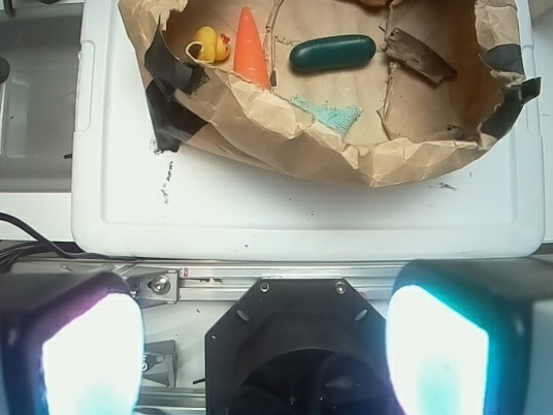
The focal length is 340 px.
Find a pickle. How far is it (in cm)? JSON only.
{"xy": [332, 54], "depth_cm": 28.2}
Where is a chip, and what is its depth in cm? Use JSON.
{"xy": [420, 56], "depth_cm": 28.0}
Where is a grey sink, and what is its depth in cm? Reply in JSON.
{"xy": [3, 116], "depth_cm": 31.1}
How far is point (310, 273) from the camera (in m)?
0.288
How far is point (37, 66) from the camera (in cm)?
31.4
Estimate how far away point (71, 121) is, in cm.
30.9
